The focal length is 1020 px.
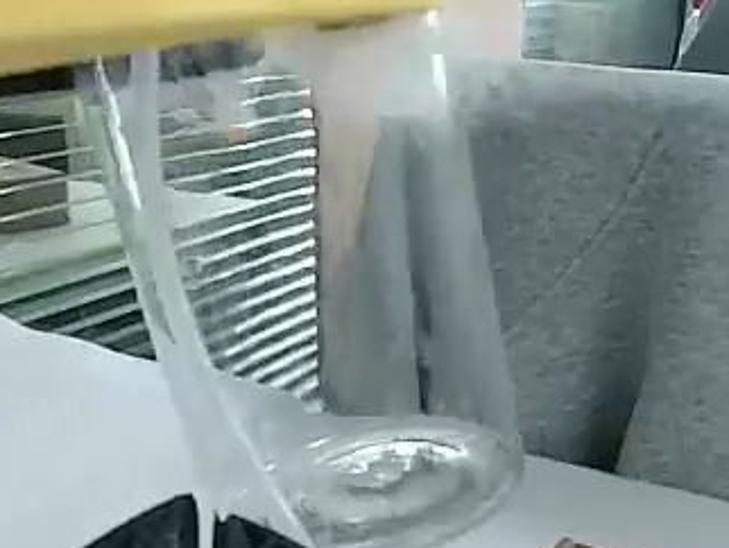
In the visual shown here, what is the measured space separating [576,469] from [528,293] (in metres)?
0.089

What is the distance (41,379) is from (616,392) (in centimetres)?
34.8

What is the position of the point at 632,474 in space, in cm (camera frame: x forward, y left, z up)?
(48.3, -12.6, -9.4)

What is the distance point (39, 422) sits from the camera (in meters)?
0.565

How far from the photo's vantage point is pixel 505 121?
0.490 m

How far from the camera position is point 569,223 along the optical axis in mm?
479

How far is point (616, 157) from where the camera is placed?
457 millimetres

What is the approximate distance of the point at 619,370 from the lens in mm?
478

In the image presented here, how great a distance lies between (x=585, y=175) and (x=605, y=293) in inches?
2.12

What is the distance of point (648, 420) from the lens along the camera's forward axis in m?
0.471

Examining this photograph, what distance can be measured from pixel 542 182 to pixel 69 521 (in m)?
0.270

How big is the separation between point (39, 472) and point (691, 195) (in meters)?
0.336

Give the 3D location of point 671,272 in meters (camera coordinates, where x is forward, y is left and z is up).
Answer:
(0.453, -0.131, 0.000)

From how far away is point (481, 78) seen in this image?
0.502 meters

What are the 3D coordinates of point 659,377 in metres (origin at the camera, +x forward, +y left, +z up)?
(0.464, -0.131, -0.046)

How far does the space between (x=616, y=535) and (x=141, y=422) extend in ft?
0.878

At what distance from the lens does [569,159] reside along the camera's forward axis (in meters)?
0.472

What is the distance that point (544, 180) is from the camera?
18.98 inches

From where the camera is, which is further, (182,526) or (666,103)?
(666,103)
